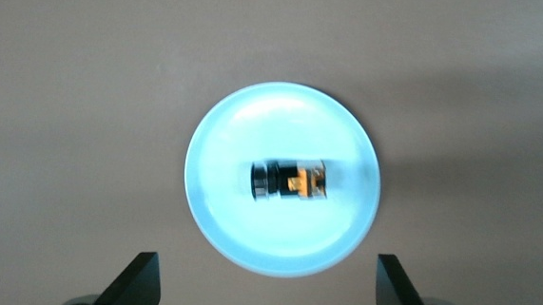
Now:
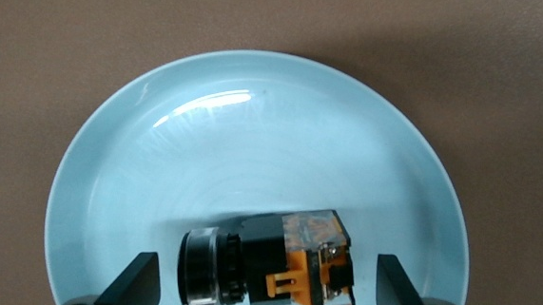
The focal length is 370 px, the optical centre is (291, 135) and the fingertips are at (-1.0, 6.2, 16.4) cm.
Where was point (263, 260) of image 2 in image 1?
[287, 174]
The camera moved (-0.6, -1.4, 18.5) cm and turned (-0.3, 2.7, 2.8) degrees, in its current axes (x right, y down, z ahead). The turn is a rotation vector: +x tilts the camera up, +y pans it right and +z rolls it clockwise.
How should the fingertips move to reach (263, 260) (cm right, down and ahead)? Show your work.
Same point in image 1: (287, 174)
Lens distortion: small
With the camera's turn undone = (287, 174) rotated by (0.3, -2.7, -2.8) degrees = (271, 173)
Shift in y = 173 - 260 = -87 px
Pixels from centre = 173 - 135 = 38 px
Depth = (focal length · move down - pixels from centre · move ahead) / shift = (370 · (-1.4) - 38 · 18.5) / (-87) = (-518 - 703) / (-87) = -1221 / (-87) = 14.0 cm
Right of the camera = (x - centre x) · depth / focal length = (263 - 291) · 14.0 / 370 = -1.1 cm
Down from the camera = (y - centre y) · depth / focal length = (260 - 135) · 14.0 / 370 = 4.7 cm
Offset = (right, down, depth) - fingertips = (-1.1, 4.7, 14.0) - (-1.0, 6.2, 16.4) = (-0.1, -1.5, -2.4) cm
If I closed now, would that point be between the fingertips? maybe
